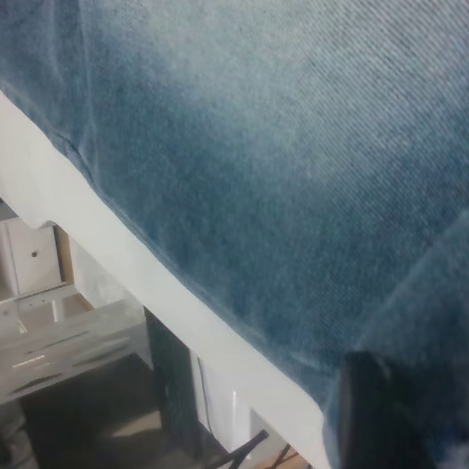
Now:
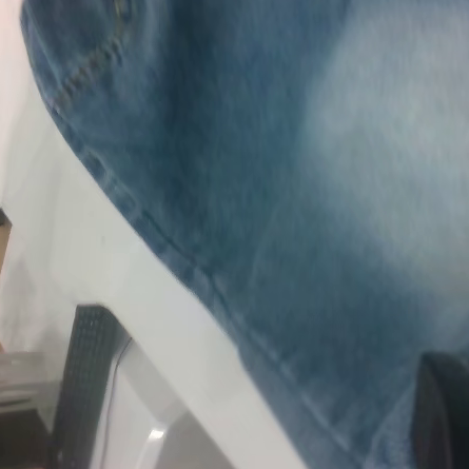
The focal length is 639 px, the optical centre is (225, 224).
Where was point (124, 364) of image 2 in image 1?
hidden
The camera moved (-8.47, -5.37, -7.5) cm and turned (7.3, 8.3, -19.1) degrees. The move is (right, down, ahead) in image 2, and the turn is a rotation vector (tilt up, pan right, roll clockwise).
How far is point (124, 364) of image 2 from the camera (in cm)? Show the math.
Match in image 1: hidden, so can't triangulate
Estimated depth ≈ 107.2 cm
